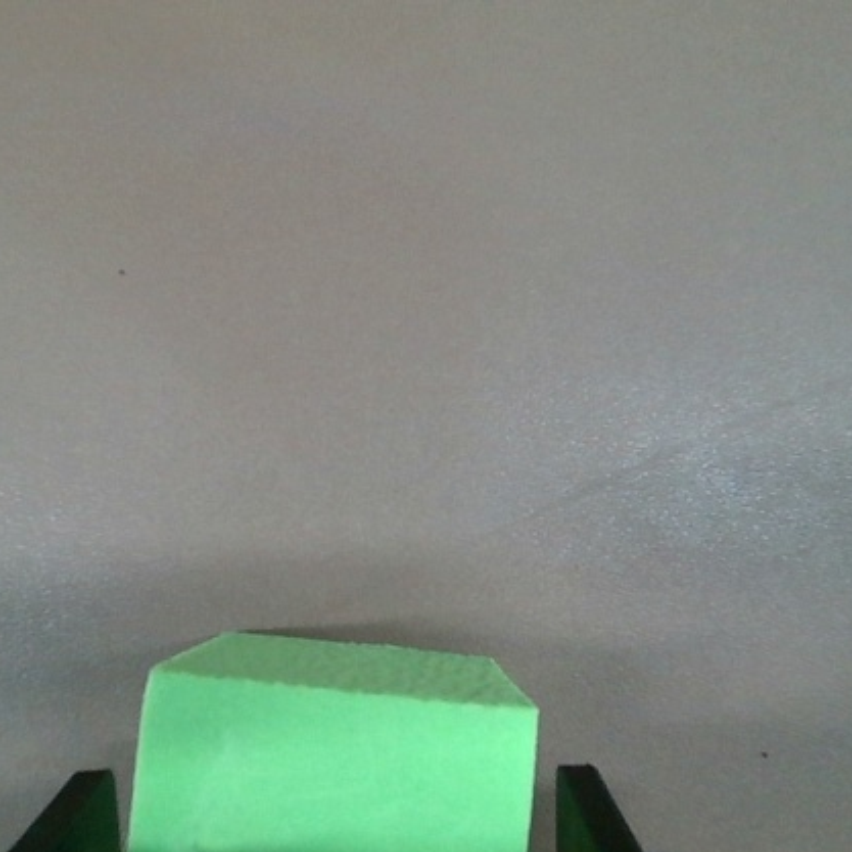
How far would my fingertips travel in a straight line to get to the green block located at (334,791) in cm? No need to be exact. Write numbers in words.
Five centimetres.
